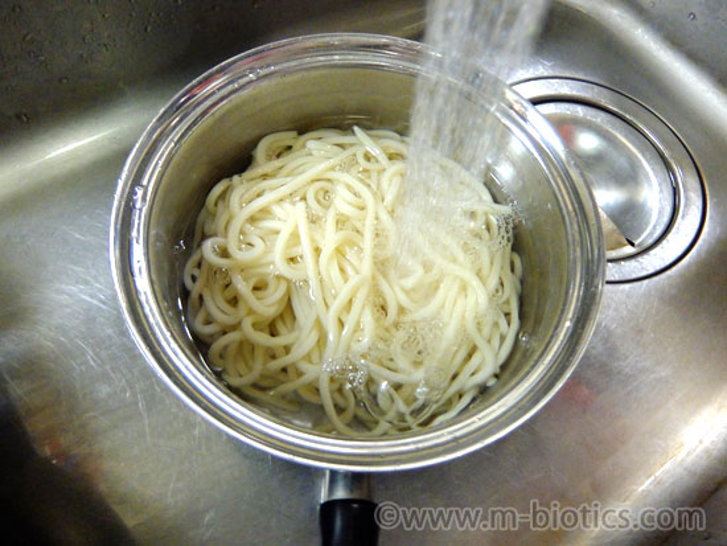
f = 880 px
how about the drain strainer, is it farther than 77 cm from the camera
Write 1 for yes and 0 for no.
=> 0
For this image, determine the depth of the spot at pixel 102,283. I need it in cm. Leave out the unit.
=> 48.1
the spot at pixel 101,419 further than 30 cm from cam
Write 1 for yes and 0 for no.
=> 1
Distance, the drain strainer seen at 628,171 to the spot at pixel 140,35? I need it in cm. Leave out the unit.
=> 29.3
